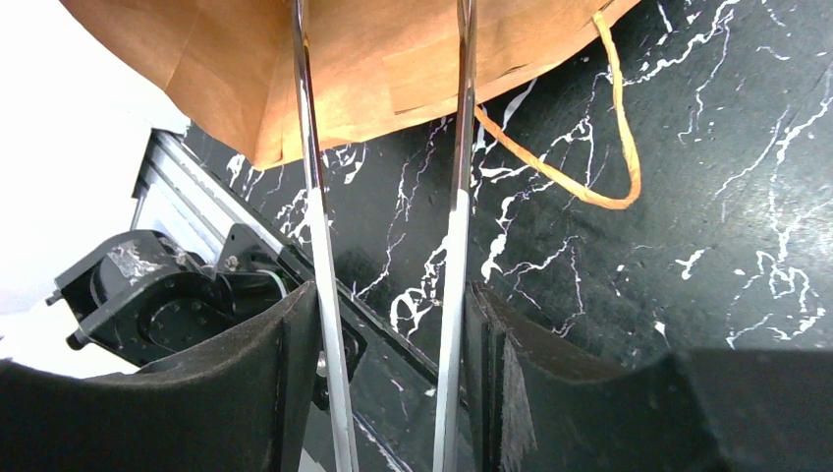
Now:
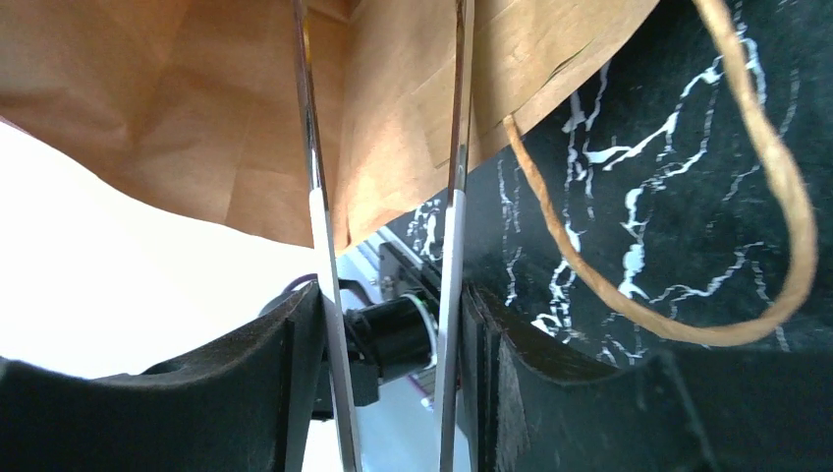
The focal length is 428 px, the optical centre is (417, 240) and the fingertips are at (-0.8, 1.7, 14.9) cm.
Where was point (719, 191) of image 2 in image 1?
[561, 204]
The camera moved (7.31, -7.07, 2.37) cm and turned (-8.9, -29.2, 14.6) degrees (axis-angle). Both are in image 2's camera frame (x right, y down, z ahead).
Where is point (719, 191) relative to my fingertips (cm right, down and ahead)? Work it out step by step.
Same point in image 1: (561, 204)
Lens distortion: small
Without the rotation = (561, 204) rotated by (8.9, 29.2, -14.6) degrees = (866, 17)
Parallax in y = 17 - 191 = -174 px
Pixels from centre = 17 - 240 = -223 px
Depth = (focal length * move down - pixels from centre * move ahead) / parallax = (428 * (-7.07) - (-223) * 2.37) / (-174) = (-3025.96 - (-528.51)) / (-174) = -2497.45 / (-174) = 14.4 cm
Right of the camera = (x - centre x) * depth / focal length = (719 - 417) * 14.4 / 428 = 10.2 cm
Down from the camera = (y - centre y) * depth / focal length = (191 - 240) * 14.4 / 428 = -1.6 cm
Offset = (right, down, depth) - fingertips = (10.2, -1.6, 14.4) - (-0.8, 1.7, 14.9) = (11.0, -3.3, -0.5) cm
If I closed now, would that point be between the fingertips? no
